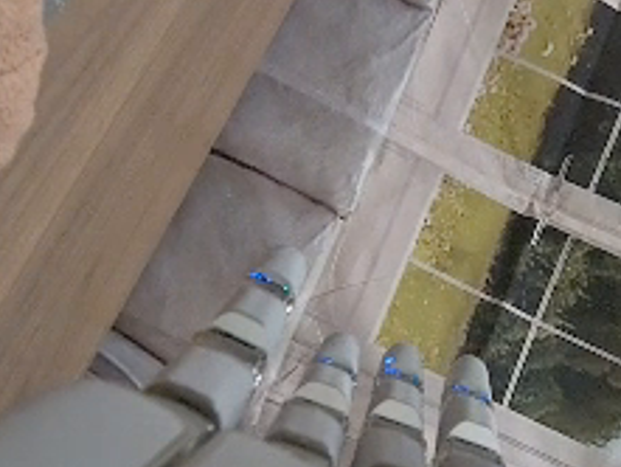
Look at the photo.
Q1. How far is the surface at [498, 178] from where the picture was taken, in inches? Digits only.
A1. 21.7

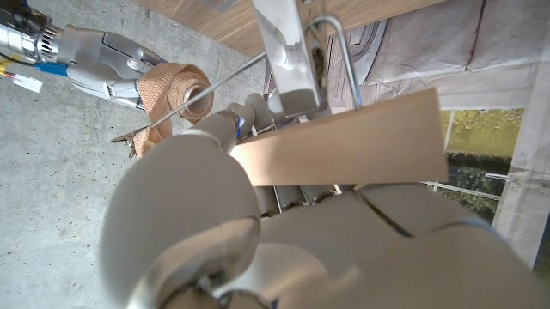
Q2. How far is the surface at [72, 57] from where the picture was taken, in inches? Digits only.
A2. 9.7

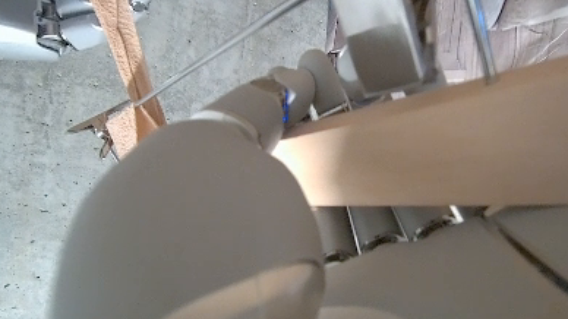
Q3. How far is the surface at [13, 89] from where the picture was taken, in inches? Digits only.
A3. 26.4

